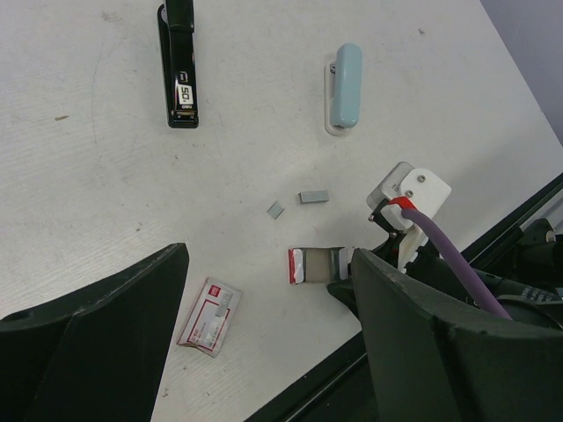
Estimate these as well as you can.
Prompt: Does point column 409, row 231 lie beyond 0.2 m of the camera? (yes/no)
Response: yes

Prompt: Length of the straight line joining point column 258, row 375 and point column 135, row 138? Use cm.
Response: approx 27.2 cm

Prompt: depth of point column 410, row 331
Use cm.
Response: Close to 8.2 cm.

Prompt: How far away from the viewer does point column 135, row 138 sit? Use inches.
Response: About 13.9 in from the camera.

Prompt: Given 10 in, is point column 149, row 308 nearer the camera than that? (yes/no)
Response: yes

